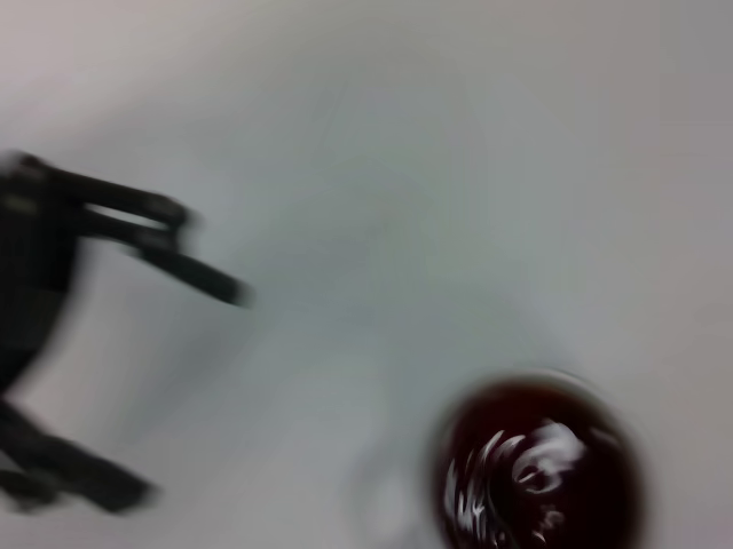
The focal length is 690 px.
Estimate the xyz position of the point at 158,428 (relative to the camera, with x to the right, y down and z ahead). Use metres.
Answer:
(-0.107, 0.076, 0.346)

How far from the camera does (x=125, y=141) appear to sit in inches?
15.49

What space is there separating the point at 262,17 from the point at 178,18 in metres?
0.052

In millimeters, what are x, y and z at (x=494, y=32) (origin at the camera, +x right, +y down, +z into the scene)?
(64, -130, 373)

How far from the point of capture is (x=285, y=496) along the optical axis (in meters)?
0.326

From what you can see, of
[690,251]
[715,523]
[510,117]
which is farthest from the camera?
[510,117]

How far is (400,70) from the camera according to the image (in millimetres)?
376

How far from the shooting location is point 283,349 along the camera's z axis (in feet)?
1.134

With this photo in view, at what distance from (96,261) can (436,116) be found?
0.651 feet

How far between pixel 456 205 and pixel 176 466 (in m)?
0.188

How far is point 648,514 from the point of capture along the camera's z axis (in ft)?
0.973

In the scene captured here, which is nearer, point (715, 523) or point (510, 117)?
point (715, 523)

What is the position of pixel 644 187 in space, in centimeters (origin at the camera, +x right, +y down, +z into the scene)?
(13.0, -4.3, 33.7)

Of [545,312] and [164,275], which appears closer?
[545,312]

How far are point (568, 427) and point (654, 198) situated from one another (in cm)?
11.7

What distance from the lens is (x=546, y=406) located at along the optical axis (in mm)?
315

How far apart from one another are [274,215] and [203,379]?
0.301 feet

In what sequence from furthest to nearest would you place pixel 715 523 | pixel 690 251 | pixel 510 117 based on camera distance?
pixel 510 117
pixel 690 251
pixel 715 523

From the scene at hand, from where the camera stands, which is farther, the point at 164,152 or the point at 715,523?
the point at 164,152

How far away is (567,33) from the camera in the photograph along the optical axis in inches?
14.39

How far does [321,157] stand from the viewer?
0.370m

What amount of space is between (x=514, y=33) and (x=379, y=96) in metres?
0.079

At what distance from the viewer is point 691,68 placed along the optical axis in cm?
34.9
